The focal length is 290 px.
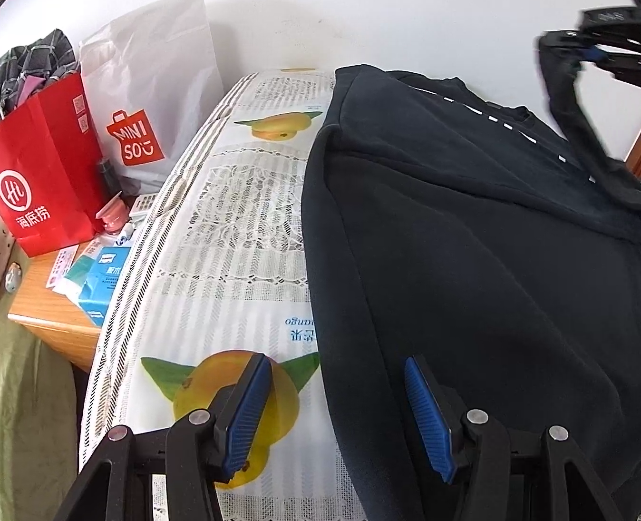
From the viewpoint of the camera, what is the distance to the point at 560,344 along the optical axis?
120 mm

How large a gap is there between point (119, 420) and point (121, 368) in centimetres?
2.6

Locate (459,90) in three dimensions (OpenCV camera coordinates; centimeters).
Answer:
(22.2, -28.7, 38.4)

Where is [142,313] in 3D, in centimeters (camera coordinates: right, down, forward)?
(-9.5, 2.6, 13.3)

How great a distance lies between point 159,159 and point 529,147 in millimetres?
519

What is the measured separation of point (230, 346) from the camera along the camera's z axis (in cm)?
12.7

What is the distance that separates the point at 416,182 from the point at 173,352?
186 mm

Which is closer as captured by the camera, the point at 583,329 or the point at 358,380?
the point at 358,380

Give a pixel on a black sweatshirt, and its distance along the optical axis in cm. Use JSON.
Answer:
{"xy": [509, 260], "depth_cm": 16.4}

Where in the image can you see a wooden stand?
(53, 331)

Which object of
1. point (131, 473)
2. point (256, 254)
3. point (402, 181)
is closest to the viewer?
point (131, 473)

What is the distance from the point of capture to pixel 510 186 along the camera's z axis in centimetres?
21.5

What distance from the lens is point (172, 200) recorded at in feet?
0.628

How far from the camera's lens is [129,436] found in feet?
0.196

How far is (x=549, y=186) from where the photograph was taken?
238mm

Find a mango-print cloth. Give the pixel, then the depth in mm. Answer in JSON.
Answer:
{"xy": [238, 250], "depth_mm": 164}

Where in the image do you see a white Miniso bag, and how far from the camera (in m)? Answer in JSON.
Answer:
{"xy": [152, 93], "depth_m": 0.311}

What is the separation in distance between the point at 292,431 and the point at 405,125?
254 mm

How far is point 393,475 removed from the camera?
0.272 feet

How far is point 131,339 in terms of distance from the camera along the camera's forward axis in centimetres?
12.3

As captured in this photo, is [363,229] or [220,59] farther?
[220,59]

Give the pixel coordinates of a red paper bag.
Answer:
(38, 164)
